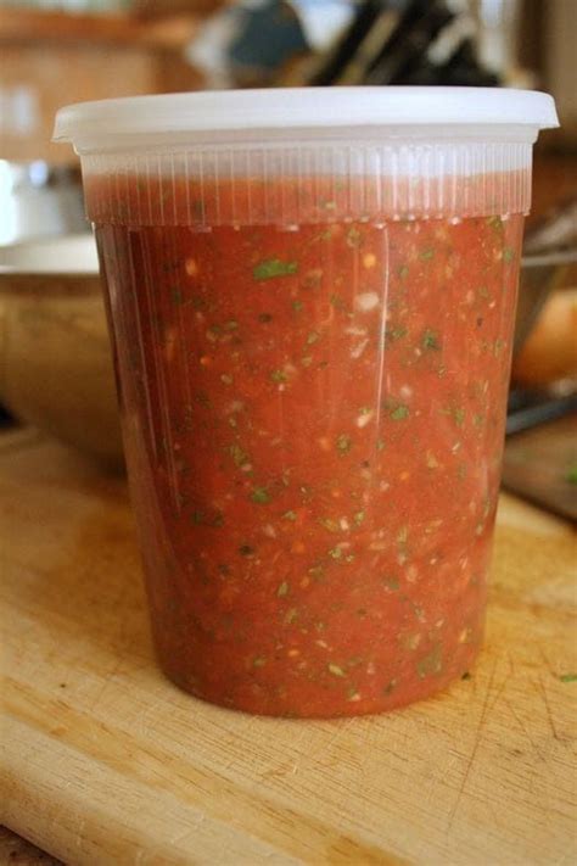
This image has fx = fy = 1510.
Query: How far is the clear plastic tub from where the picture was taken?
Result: About 35.8 cm.
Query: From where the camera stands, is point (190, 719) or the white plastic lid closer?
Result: The white plastic lid.
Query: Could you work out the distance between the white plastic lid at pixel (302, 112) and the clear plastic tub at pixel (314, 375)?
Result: About 6.2 cm.
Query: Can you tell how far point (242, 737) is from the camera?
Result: About 38.5 cm.
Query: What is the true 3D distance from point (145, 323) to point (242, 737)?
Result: About 10.8 cm.
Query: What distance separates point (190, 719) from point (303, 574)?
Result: About 5.2 cm.
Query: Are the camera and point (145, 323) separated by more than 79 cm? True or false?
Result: False.
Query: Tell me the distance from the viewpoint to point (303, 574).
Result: About 37.8 cm.
